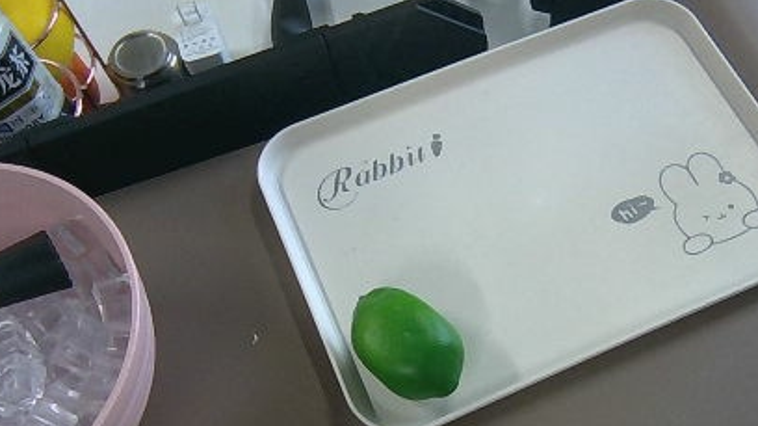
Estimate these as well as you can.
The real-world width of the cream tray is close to 12.2 inches.
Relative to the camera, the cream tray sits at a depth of 21.2 inches.
